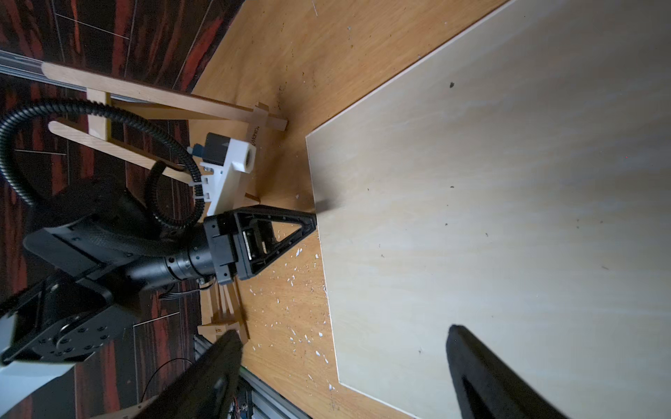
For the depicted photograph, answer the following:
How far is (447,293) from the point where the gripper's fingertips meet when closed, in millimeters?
141

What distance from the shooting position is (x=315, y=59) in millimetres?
320

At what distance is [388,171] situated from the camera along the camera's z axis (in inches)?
9.47

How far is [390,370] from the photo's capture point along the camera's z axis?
0.810 feet

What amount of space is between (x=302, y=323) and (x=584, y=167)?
35.0cm

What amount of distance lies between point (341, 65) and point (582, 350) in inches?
12.62

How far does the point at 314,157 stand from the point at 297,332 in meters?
0.26

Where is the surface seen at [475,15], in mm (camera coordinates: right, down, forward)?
(110, -142, 186)

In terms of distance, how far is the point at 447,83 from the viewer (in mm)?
198

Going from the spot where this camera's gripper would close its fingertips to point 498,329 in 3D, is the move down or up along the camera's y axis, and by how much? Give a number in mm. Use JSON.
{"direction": "down", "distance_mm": 34}

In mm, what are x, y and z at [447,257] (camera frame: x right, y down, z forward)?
(95, 39, 200)

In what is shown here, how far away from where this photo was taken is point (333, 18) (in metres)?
0.29

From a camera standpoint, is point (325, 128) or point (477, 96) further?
point (325, 128)

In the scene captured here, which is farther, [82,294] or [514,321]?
[82,294]

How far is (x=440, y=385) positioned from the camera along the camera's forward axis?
0.686 feet

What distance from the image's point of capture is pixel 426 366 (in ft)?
0.72

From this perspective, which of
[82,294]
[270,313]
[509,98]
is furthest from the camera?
[270,313]

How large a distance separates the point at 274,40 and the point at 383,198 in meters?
0.33

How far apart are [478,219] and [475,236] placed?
0.01 metres

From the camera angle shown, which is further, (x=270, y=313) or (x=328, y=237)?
(x=270, y=313)

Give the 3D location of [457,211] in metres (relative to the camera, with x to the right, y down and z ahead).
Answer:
(0.100, 0.002, 0.195)

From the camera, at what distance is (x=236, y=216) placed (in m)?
0.23

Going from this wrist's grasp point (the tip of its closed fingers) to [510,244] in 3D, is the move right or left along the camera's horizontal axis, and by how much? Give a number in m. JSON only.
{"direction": "right", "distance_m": 0.120}

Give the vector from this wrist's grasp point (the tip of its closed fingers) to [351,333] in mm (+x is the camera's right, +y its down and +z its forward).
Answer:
(13, 91, 189)

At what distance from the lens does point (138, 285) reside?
0.807 feet

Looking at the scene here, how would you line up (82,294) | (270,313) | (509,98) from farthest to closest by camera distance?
1. (270,313)
2. (82,294)
3. (509,98)

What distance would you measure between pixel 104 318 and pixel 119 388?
67.7cm
